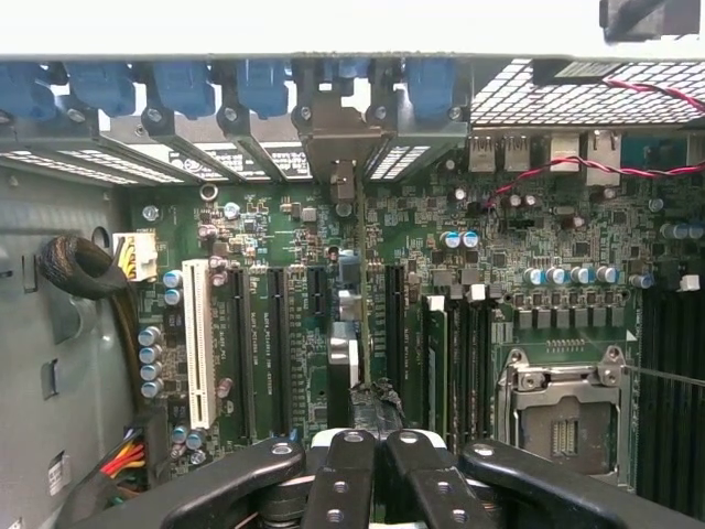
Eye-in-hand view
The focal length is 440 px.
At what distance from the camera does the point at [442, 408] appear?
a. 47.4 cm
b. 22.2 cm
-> b. 22.2 cm
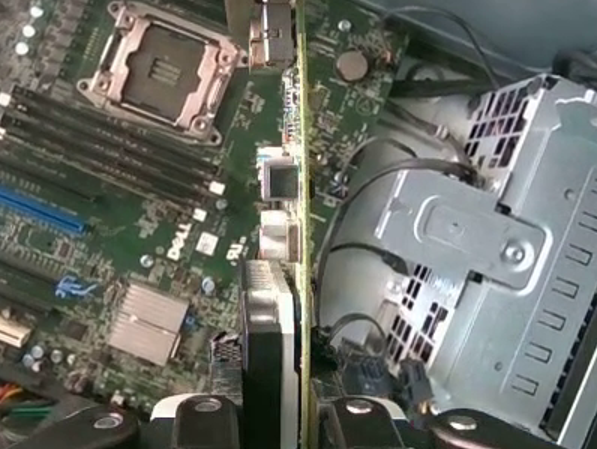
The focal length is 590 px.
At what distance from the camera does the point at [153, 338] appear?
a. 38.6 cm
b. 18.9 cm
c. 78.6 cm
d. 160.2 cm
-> a. 38.6 cm
